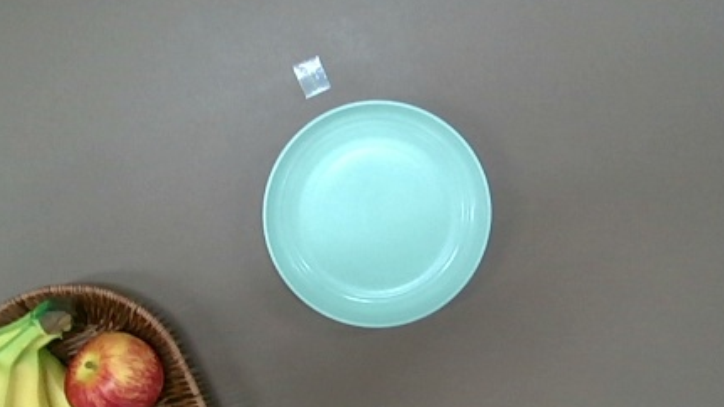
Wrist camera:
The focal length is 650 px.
teleop here, will the plate at (377,200) fit between the pads at 90 mm open?
no
